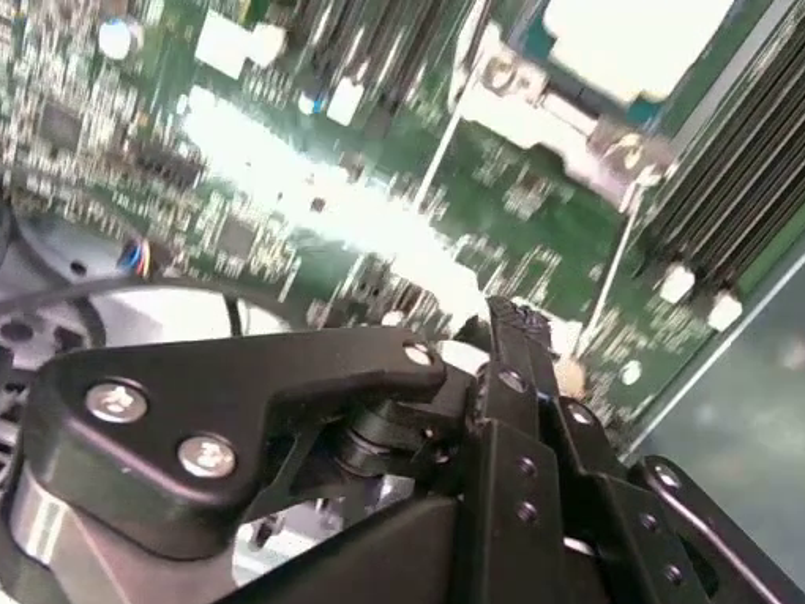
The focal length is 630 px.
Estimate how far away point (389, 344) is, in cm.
11.4
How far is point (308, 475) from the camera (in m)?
0.10
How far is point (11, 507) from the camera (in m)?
0.07
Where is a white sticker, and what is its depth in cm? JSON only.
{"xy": [221, 48], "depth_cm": 17.7}
